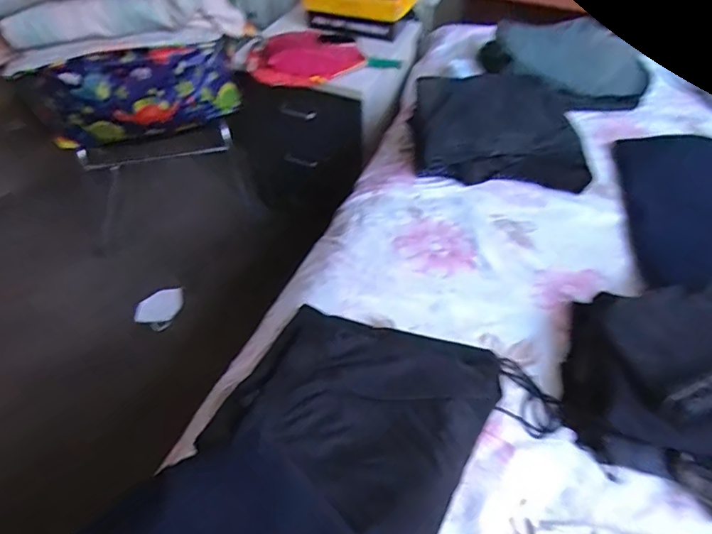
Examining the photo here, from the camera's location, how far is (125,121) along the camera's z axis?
1.213 meters

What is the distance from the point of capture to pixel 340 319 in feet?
2.609

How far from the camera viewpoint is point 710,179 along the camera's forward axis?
1077mm

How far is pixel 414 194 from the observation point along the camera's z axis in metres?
1.046

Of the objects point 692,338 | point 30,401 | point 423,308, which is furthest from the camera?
point 30,401

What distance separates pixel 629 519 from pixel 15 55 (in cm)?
147.0

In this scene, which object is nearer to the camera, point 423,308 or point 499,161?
point 423,308

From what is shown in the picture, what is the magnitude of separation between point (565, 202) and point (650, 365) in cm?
46.7

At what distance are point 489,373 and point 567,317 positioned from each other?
189 mm

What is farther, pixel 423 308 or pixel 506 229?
pixel 506 229

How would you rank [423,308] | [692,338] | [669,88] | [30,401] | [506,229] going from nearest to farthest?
[692,338]
[423,308]
[506,229]
[669,88]
[30,401]

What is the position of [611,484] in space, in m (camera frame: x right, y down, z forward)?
(0.340, 0.290, 0.656)

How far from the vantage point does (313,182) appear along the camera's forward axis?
5.287ft

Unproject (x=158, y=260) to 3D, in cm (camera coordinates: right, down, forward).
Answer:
(-66.7, -2.3, 166.8)

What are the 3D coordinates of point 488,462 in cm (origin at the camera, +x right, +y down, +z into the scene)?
(18.1, 26.7, 67.2)

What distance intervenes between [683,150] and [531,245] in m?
0.524

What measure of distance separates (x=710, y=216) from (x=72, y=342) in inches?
66.70

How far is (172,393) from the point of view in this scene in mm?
1745

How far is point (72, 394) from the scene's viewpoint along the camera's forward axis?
5.135ft

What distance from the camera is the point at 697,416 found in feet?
2.003

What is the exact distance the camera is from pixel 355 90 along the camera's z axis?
1.349 meters

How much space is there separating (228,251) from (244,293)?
0.159 metres

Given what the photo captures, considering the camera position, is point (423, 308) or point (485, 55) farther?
point (485, 55)
